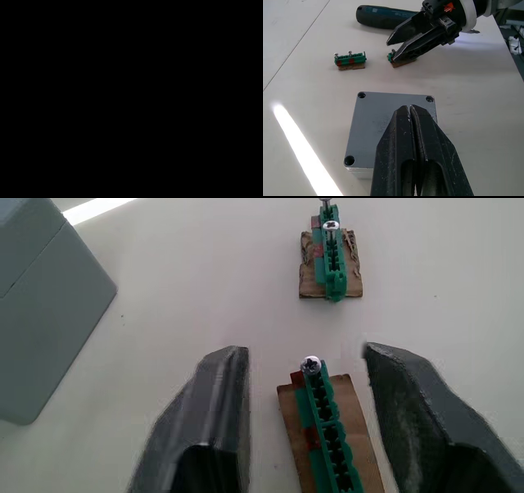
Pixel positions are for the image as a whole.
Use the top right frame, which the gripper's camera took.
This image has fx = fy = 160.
(1) Which is closest to the camera between point (381, 56) and the small square grey lid at (374, 122)?
Solution: small square grey lid at (374, 122)
(2) Please report the distance between the lens and the thick black cylindrical electric screwdriver at (381, 16). In cm, please.
Solution: 29.7
(3) depth of point (423, 101)
In cm, please.
Solution: 15.1
(4) Distance between the small square grey lid at (374, 122) and the thick black cylindrical electric screwdriver at (381, 16) please
In cm, please.
Solution: 23.2
(5) What's the z-distance of point (450, 12) from the camera (cm)?
Solution: 20.2
(6) Which one's nearer, point (361, 49) or point (382, 80)?
Solution: point (382, 80)
(7) Is point (416, 119) or is point (322, 8) the farther one from the camera?
Solution: point (322, 8)
